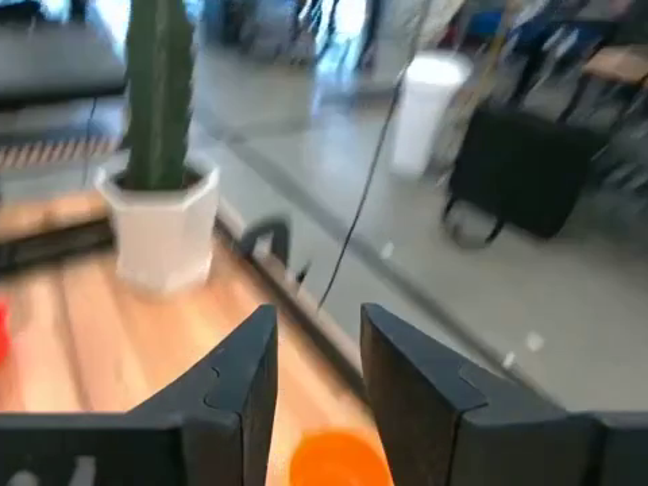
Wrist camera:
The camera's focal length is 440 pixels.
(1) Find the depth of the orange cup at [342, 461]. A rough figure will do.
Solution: Somewhere near 38cm.
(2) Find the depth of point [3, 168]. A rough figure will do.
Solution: Somewhere near 225cm.
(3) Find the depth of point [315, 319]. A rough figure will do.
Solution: Somewhere near 54cm.
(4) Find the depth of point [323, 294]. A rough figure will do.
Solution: Somewhere near 181cm.
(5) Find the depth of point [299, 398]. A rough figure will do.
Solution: Somewhere near 46cm.
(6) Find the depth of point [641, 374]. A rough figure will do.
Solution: Somewhere near 171cm.
